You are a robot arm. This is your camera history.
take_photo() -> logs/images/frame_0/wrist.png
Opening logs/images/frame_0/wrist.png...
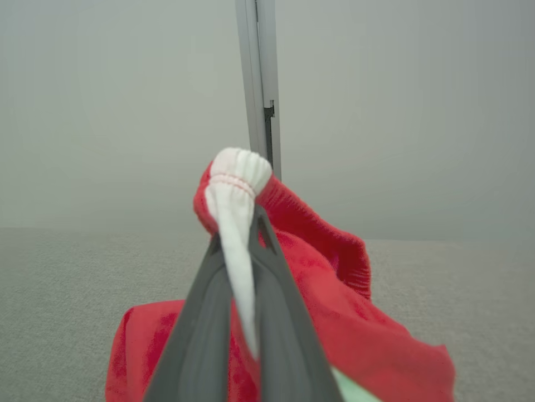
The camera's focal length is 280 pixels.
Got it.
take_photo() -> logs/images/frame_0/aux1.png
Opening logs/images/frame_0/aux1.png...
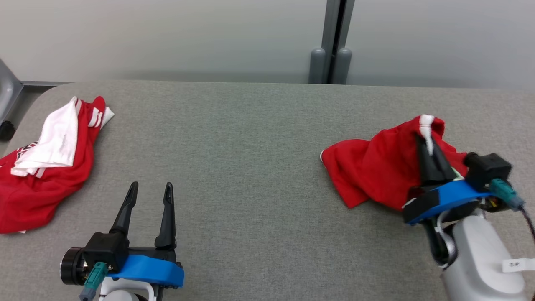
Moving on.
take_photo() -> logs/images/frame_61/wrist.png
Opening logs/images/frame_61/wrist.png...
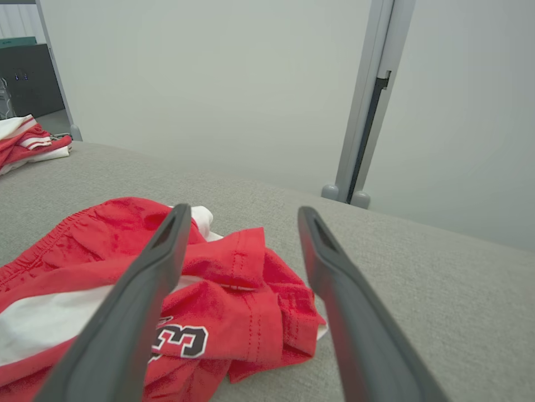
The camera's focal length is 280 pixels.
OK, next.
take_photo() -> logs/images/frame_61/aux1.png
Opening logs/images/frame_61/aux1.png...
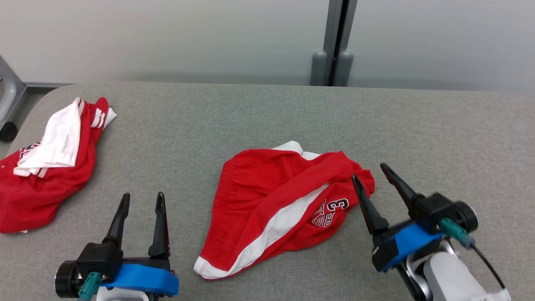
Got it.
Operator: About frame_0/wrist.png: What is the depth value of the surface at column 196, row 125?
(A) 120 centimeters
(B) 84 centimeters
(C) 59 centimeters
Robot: C
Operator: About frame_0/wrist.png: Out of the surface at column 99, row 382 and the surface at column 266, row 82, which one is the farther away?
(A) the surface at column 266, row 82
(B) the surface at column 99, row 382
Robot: A
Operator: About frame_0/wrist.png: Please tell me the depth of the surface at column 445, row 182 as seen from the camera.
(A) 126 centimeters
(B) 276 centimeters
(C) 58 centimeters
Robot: C
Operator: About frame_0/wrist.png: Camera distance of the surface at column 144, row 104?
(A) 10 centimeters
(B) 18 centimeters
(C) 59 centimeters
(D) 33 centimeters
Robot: C
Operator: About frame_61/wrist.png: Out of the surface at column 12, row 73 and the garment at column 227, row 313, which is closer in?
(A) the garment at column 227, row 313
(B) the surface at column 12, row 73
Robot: A
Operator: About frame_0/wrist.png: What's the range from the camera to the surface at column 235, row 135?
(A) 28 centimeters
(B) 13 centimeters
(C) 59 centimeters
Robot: C
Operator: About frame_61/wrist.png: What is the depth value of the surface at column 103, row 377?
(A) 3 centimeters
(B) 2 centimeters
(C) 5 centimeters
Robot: C
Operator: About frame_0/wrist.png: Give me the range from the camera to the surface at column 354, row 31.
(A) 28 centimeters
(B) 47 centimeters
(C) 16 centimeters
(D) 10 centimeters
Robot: B
